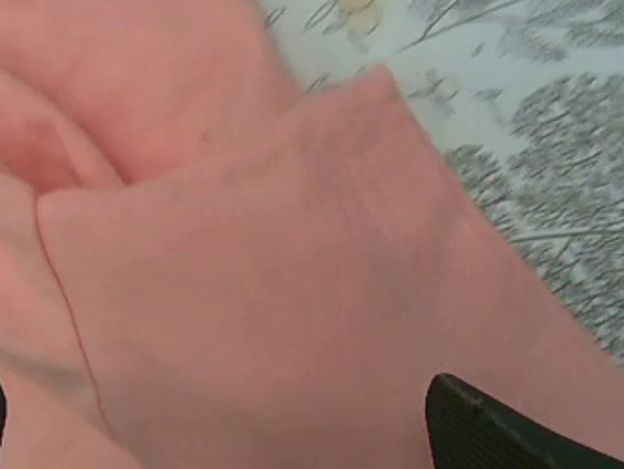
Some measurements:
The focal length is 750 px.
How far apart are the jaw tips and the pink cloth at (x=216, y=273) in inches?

2.7 inches.

